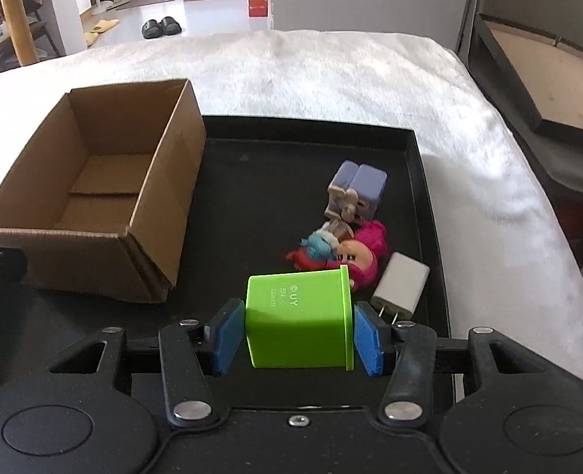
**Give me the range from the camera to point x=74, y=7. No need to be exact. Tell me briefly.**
About 137 cm.

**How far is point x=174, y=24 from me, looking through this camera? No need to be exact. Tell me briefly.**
178 cm or so.

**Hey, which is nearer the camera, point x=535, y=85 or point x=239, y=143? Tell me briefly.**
Should be point x=239, y=143.

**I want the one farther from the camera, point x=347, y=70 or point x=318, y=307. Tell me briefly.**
Farther: point x=347, y=70

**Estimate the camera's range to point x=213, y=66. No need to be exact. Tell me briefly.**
57 cm.

